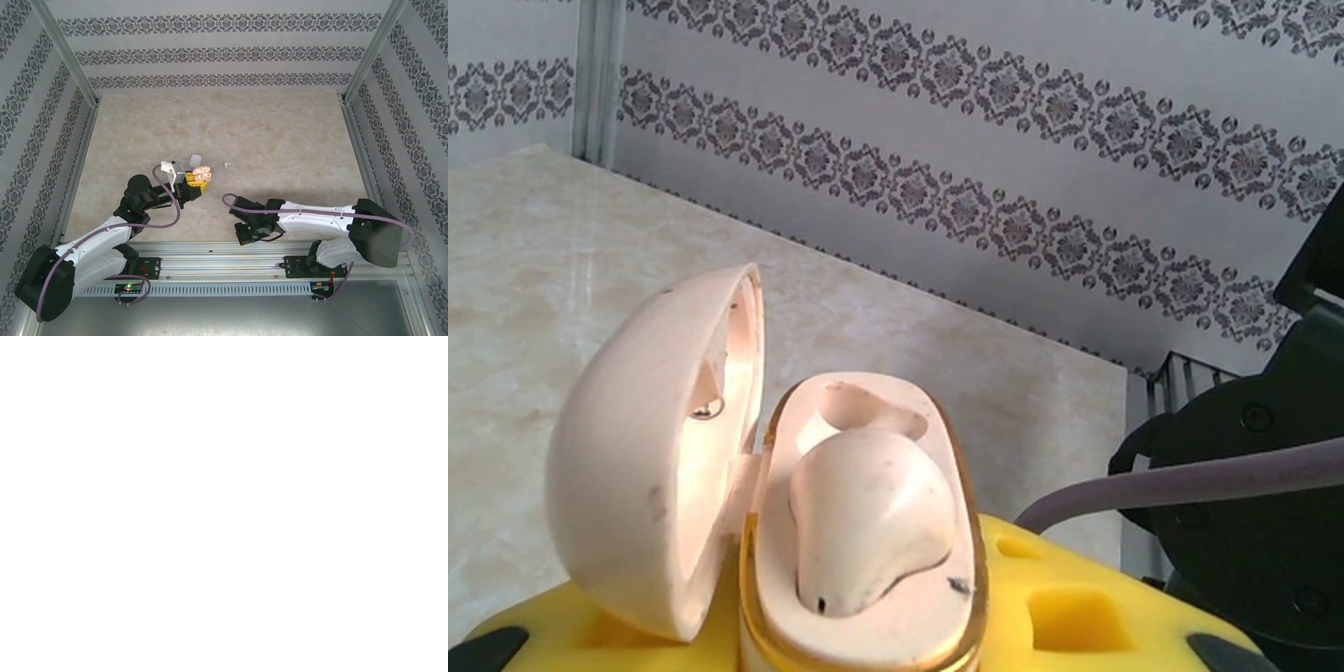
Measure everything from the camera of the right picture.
How far is the case near (862, 404) from me, looking through this camera in millimeters? Digits only.
Answer: 93
The lid near (651, 438) is how far from the rounded insert near (865, 519) in millimeters? Digits only.
Answer: 19
Estimate depth: the rounded insert near (865, 519). I need it in millimeters. Digits only.
Answer: 59
